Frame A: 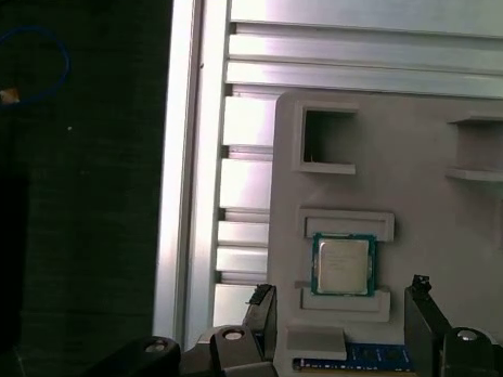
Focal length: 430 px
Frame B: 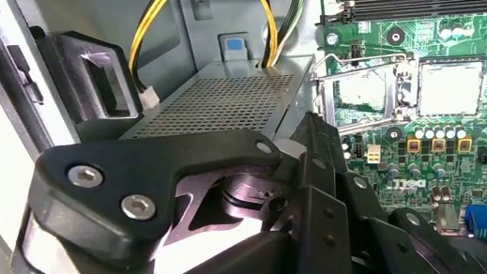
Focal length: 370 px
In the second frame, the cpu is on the right.
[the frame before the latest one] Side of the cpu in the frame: right.
